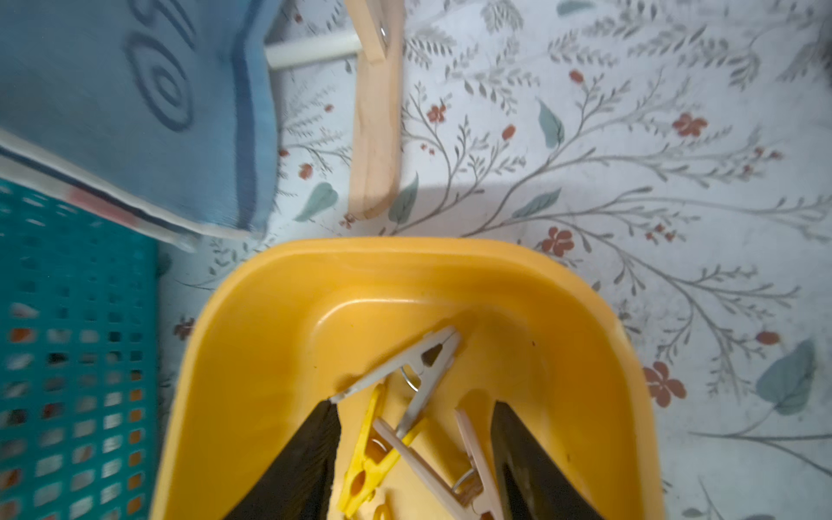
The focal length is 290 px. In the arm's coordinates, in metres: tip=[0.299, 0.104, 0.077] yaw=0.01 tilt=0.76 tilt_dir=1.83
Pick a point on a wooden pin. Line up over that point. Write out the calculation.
Wooden pin: pixel (476, 454)
Where the gripper would land: (440, 391)
Offset right in the picture ≈ 0.018 m
Offset up in the picture ≈ -0.023 m
Picture right, in the arm's axes = (cos(yaw), sin(yaw)) = (cos(0.01), sin(0.01)) = (1.000, 0.010)
Picture up, in the arm's axes = (-sin(yaw), cos(yaw)) = (-0.010, 1.000)
Move = offset right × picture right + offset up × picture up = 0.018 × (1.000, 0.010) + (-0.023) × (-0.010, 1.000) = (0.018, -0.023) m
Goal = tip + move = (0.299, 0.104) + (0.018, -0.023) = (0.317, 0.081) m
Distance to move = √(0.018² + (-0.023)²) = 0.029 m
Lined up before moving (within 0.02 m)? 0.029 ≥ 0.02, so no
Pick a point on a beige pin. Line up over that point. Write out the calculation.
Beige pin: pixel (405, 360)
Where the gripper would land: (440, 391)
Offset right in the picture ≈ -0.016 m
Offset up in the picture ≈ 0.014 m
Picture right, in the arm's axes = (cos(yaw), sin(yaw)) = (cos(0.01), sin(0.01)) = (1.000, 0.010)
Picture up, in the arm's axes = (-sin(yaw), cos(yaw)) = (-0.010, 1.000)
Move = offset right × picture right + offset up × picture up = -0.016 × (1.000, 0.010) + 0.014 × (-0.010, 1.000) = (-0.016, 0.014) m
Goal = tip + move = (0.299, 0.104) + (-0.016, 0.014) = (0.283, 0.118) m
Distance to move = √((-0.016)² + 0.014²) = 0.021 m
Lined up before moving (within 0.02 m)? 0.021 ≥ 0.02, so no
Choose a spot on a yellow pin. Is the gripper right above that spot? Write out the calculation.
Yellow pin: pixel (362, 467)
Where the gripper would land: (440, 391)
Offset right in the picture ≈ -0.037 m
Offset up in the picture ≈ -0.033 m
Picture right, in the arm's axes = (cos(yaw), sin(yaw)) = (cos(0.01), sin(0.01)) = (1.000, 0.010)
Picture up, in the arm's axes = (-sin(yaw), cos(yaw)) = (-0.010, 1.000)
Move = offset right × picture right + offset up × picture up = -0.037 × (1.000, 0.010) + (-0.033) × (-0.010, 1.000) = (-0.037, -0.033) m
Goal = tip + move = (0.299, 0.104) + (-0.037, -0.033) = (0.262, 0.071) m
Distance to move = √((-0.037)² + (-0.033)²) = 0.050 m
Lined up (within 0.02 m)? 0.050 ≥ 0.02, so no
